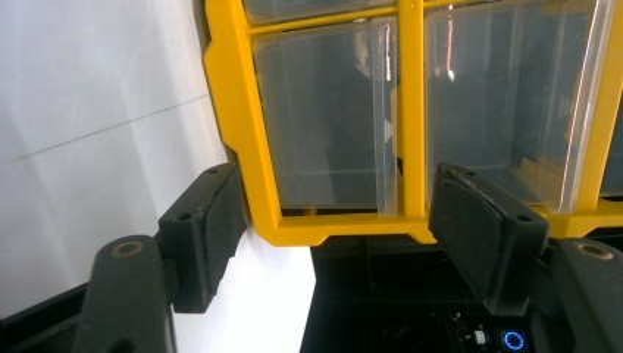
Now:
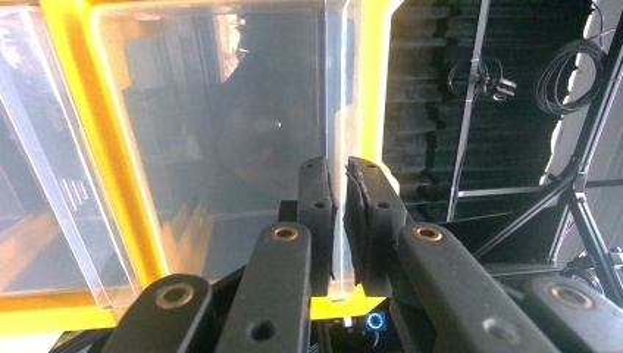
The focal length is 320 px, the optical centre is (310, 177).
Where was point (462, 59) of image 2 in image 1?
hidden
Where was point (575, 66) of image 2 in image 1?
out of view
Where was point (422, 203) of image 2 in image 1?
hidden
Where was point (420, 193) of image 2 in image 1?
hidden
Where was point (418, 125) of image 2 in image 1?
hidden
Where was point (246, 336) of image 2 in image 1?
on the gripper
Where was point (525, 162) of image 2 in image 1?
out of view
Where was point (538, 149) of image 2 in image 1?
out of view
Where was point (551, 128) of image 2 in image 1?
out of view
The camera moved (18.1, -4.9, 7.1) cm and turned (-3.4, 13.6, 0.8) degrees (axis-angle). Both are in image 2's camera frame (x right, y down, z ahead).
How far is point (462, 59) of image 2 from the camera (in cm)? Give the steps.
Match in image 1: hidden, so can't triangulate
Estimated depth ≈ 181.3 cm
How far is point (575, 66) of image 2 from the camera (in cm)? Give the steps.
Match in image 1: out of view, so can't triangulate
Estimated depth ≈ 193.7 cm
